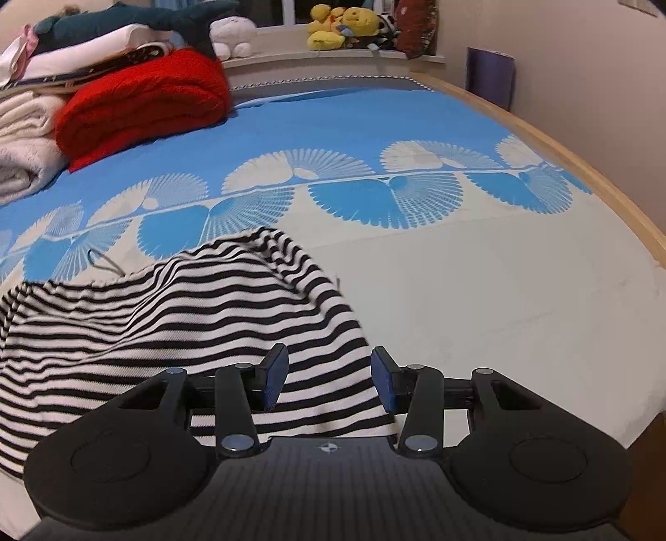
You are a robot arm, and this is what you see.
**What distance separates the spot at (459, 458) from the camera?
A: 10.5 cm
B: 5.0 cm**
B

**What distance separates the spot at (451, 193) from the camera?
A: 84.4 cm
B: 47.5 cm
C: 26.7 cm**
B

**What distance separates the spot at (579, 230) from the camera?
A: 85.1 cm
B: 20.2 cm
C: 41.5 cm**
C

